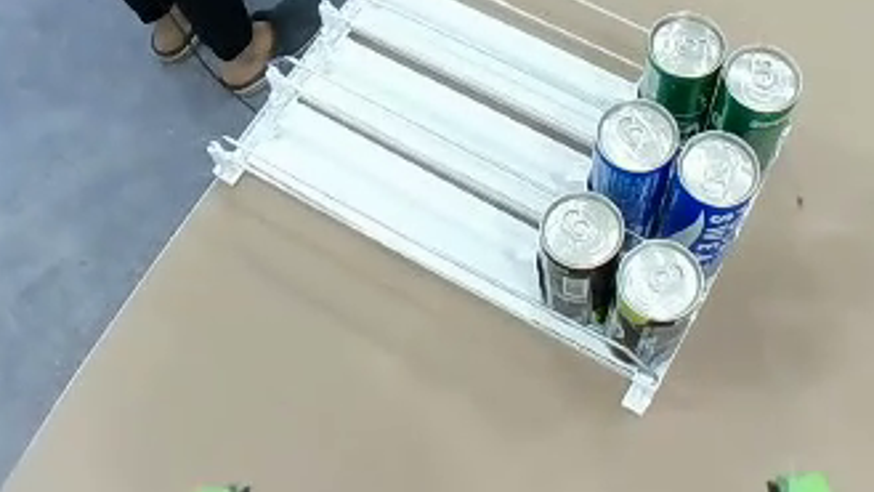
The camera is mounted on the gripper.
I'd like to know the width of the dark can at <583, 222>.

Probably around 4.7 cm.

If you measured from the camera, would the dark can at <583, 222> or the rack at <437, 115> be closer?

The dark can is nearer the lens.

